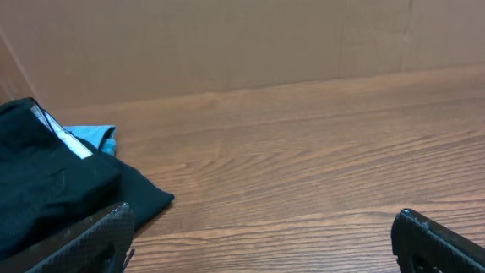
How close are the fingertips to the black garment at [57, 184], distance-wise?
(A) 270 mm
(B) 138 mm
A

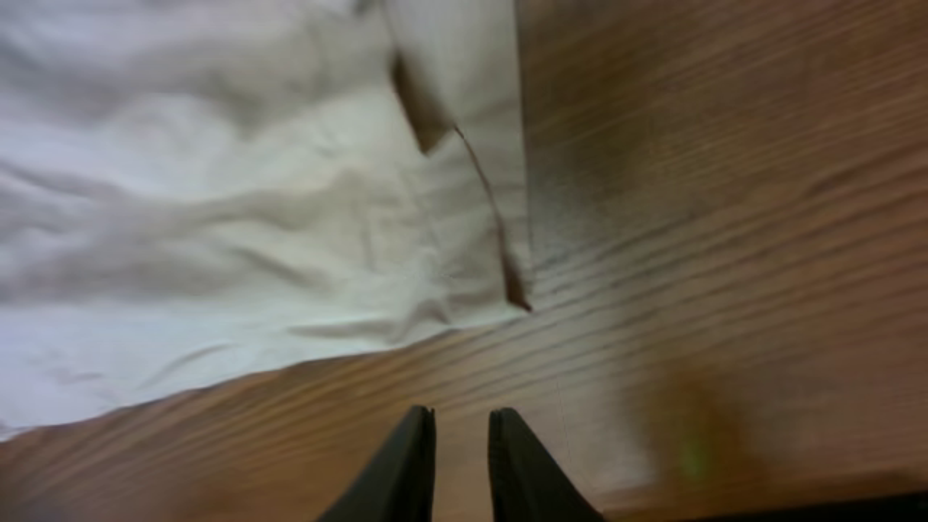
How close are the fingertips to the beige cloth at [242, 237], distance-wise?
(A) 160 mm
(B) 82 mm
A

